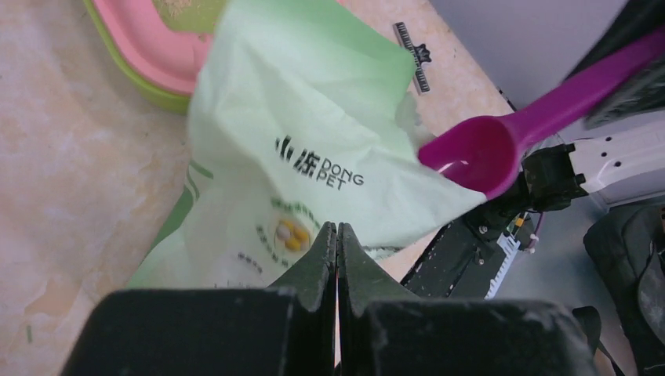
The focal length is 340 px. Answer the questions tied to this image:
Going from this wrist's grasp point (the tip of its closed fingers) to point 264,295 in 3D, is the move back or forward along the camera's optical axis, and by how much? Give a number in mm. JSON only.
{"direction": "back", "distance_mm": 116}

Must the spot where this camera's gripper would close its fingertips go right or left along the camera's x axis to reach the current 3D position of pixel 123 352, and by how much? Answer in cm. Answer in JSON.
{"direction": "left", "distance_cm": 1.9}

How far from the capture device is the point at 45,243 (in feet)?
0.99

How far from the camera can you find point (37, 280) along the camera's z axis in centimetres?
29.2

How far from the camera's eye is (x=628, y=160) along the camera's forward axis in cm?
42.2

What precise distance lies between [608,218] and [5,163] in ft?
2.99

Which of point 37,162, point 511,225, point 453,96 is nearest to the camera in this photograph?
point 37,162

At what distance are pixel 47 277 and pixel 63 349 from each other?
6.4 cm

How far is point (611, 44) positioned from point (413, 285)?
1.149 ft

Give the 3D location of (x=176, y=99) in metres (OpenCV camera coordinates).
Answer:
(-0.156, -0.085, 0.323)

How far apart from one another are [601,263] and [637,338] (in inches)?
5.68

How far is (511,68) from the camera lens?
2.477 feet

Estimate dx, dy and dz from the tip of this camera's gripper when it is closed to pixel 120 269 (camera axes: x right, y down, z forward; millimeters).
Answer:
(-208, 59, 172)

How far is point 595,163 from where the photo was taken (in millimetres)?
444

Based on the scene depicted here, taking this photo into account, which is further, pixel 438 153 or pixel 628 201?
pixel 628 201

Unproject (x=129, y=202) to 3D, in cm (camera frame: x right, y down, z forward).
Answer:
(-21.3, 1.5, 34.3)

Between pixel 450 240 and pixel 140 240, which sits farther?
pixel 450 240

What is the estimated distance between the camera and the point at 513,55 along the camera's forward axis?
73.5 cm

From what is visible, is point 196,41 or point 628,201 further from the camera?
point 628,201

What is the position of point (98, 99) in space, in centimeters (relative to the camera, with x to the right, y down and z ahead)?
(-25.7, -9.6, 35.9)

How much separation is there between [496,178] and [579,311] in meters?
0.51

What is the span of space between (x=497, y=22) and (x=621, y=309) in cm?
62.1

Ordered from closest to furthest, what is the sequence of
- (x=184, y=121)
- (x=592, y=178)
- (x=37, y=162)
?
(x=37, y=162) → (x=184, y=121) → (x=592, y=178)

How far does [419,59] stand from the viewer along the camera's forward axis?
609 mm

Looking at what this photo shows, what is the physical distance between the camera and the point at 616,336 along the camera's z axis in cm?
63.0

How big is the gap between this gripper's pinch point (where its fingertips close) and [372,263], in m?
0.05

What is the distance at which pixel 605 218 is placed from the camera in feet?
2.17
